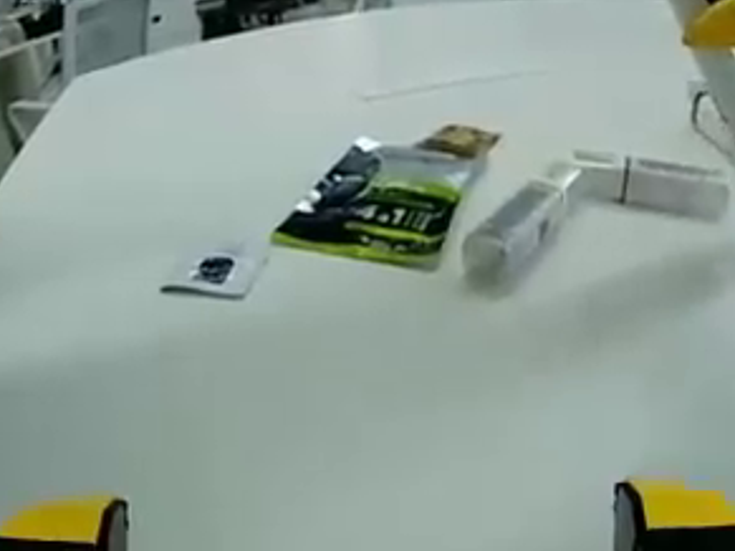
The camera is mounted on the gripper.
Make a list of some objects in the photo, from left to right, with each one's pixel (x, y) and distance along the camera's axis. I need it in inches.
- small white packet: [231, 269], 13.4 in
- clear plastic bottle: [508, 241], 11.6 in

